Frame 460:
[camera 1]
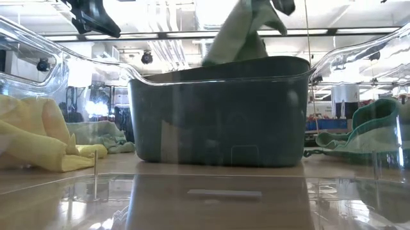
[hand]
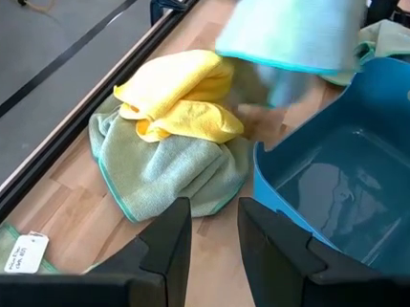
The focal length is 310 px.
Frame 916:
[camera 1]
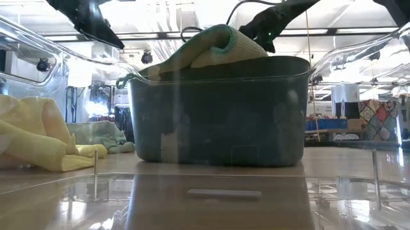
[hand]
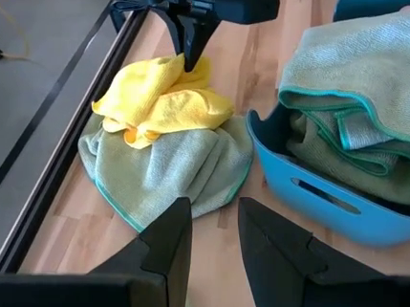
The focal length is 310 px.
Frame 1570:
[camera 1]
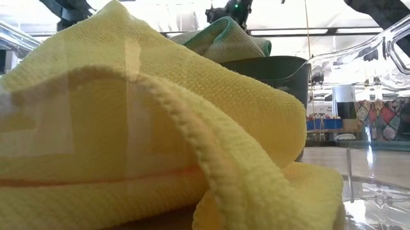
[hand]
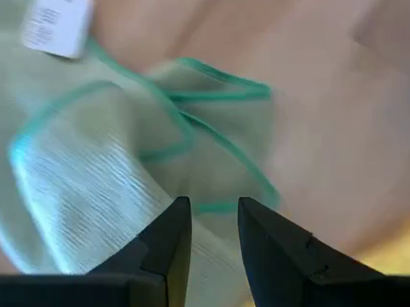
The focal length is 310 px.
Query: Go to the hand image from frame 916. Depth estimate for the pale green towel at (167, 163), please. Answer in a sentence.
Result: The z-distance from the camera to the pale green towel at (167, 163) is 38 cm.
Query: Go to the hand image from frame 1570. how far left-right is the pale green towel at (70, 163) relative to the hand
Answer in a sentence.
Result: With respect to the gripper tips, the lateral displacement of the pale green towel at (70, 163) is 7 cm to the left.
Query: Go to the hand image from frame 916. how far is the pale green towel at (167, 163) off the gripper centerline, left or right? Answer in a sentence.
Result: Taken left-right from the claw, the pale green towel at (167, 163) is located 4 cm to the left.
